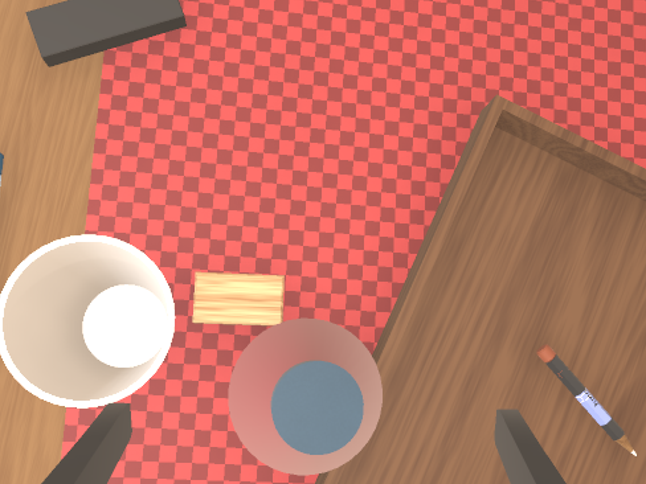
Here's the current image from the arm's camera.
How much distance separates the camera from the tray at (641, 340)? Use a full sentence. In this image, the depth of the tray at (641, 340) is roughly 409 millimetres.
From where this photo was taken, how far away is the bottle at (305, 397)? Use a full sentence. The distance between the lens and the bottle at (305, 397) is 215 millimetres.
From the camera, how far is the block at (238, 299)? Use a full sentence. From where the picture was taken, the block at (238, 299) is about 378 millimetres away.
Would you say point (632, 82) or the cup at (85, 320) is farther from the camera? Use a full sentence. Of the two, point (632, 82) and the cup at (85, 320), the farther is point (632, 82).
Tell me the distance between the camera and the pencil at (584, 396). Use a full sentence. The estimated depth of the pencil at (584, 396) from the camera is 392 millimetres.
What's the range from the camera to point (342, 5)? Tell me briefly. Point (342, 5) is at a depth of 427 millimetres.
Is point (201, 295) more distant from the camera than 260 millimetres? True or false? True
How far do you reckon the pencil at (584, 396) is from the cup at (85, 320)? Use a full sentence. The vector from the pencil at (584, 396) to the cup at (85, 320) has a length of 293 millimetres.
